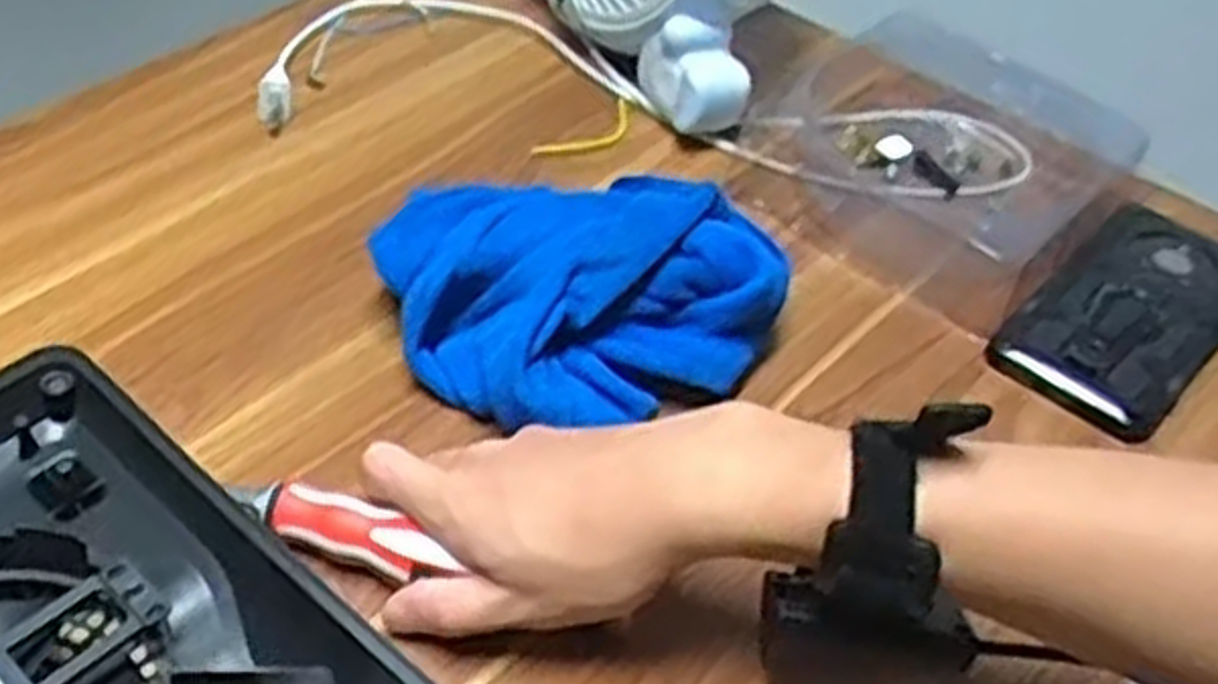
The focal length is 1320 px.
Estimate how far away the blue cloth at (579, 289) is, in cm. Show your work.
Opposite edges: (380, 281), (790, 262)
Real size ~ 19.1 cm
Size in the image = sqrt((790 - 380)**2 + (281 - 262)**2) = 410 px
Distance from the camera = focal length * real size / size in the image = 1320 * 19.1 / 410 = 61.5 cm
